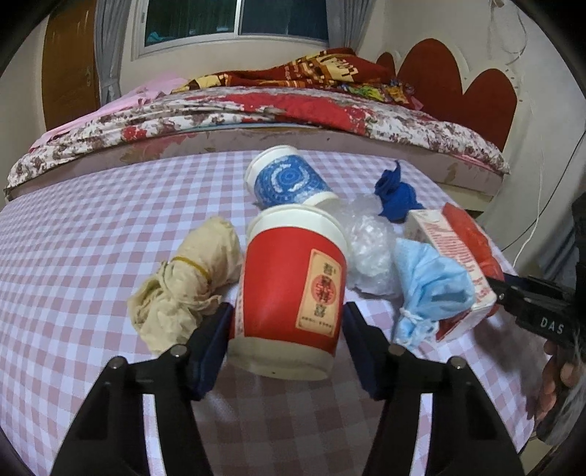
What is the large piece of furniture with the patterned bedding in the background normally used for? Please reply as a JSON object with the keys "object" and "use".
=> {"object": "bed", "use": "sleeping or resting"}
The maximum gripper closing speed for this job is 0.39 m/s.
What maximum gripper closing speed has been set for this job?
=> The maximum gripper closing speed is set to 0.39 m/s.
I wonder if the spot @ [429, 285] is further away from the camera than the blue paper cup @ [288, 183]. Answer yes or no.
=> no
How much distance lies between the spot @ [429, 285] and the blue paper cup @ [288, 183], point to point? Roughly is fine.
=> ~13 centimetres
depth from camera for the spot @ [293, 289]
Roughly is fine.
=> ~10 centimetres
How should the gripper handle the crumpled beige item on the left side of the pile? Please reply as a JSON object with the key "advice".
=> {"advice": "Pinch it gently and lift it slowly, as it appears soft and irregular in shape."}
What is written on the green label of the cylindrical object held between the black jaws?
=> The label is tan, not green.
